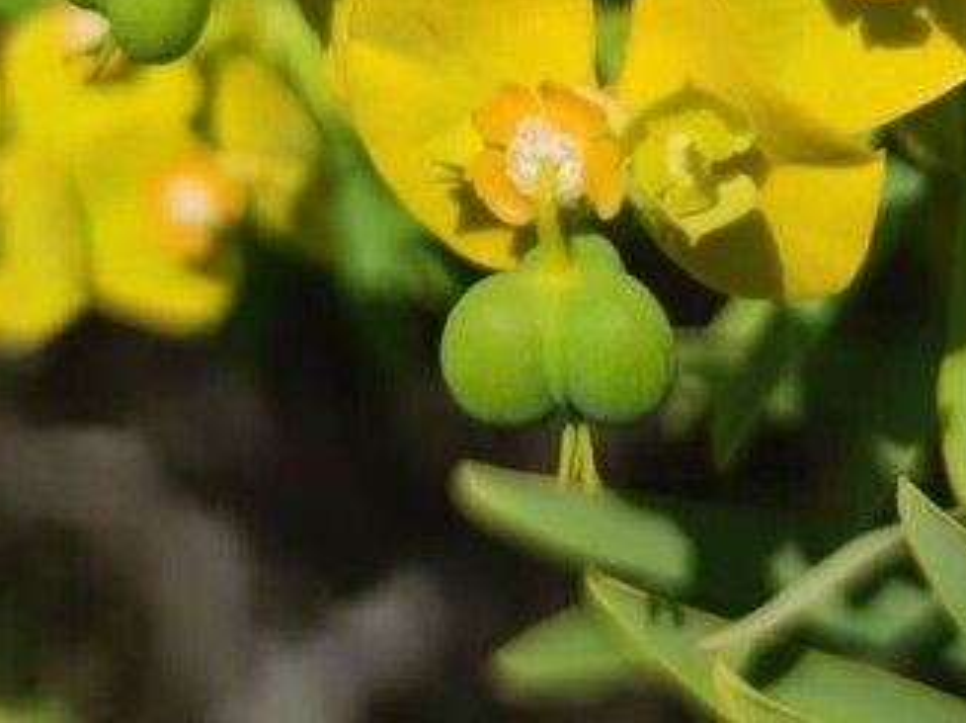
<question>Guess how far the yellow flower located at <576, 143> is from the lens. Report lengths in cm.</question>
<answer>10.4 centimetres</answer>
